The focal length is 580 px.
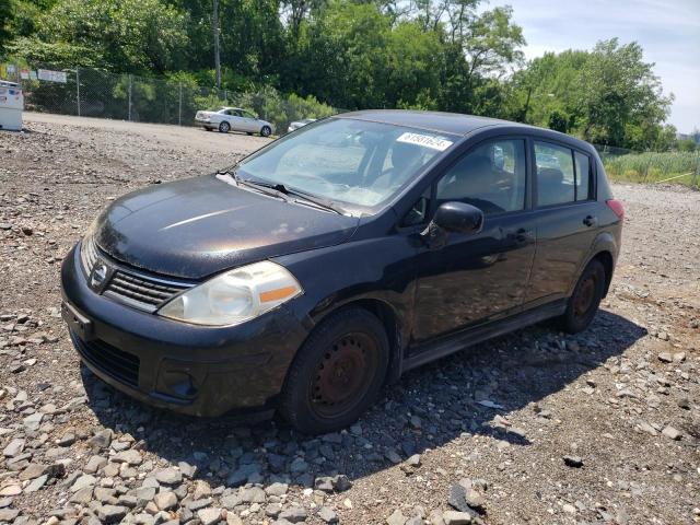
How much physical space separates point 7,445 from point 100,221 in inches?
51.7

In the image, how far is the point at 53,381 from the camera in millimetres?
3408

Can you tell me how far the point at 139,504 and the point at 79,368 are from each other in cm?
131

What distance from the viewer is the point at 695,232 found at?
40.3 feet

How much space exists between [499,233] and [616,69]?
69.6 metres

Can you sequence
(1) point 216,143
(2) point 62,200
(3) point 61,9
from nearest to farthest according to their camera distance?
(2) point 62,200
(1) point 216,143
(3) point 61,9

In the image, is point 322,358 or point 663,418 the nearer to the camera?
point 322,358

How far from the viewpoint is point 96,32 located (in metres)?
33.5

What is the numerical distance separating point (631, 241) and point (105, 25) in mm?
32871

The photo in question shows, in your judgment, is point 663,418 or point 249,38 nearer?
point 663,418

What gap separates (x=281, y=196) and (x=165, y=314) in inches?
45.2

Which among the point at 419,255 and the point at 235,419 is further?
the point at 419,255

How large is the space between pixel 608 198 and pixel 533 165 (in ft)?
4.55

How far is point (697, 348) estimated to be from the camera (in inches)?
214

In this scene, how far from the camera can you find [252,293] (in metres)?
2.76

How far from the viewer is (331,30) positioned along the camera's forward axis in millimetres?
46812

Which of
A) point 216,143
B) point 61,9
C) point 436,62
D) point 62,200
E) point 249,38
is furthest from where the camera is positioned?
point 436,62

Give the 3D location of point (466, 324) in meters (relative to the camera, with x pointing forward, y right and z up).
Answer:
(3.92, 0.78, -0.42)

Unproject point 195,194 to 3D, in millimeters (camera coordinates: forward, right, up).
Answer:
(3625, -964, 426)

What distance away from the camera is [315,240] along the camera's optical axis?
9.98ft

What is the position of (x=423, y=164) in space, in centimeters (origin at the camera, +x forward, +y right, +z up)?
(362, 46, 61)

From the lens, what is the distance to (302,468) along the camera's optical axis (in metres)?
2.91

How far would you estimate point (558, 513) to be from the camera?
292 cm
